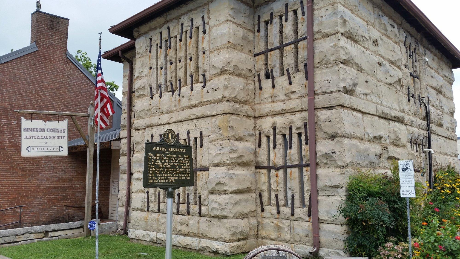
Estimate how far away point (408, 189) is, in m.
6.336
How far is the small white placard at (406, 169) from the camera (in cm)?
641.8
